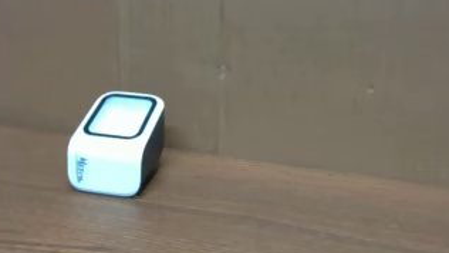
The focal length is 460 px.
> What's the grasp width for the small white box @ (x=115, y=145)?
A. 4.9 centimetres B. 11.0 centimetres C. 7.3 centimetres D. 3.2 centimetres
B
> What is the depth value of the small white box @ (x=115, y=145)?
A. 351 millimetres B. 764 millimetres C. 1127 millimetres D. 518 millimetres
D
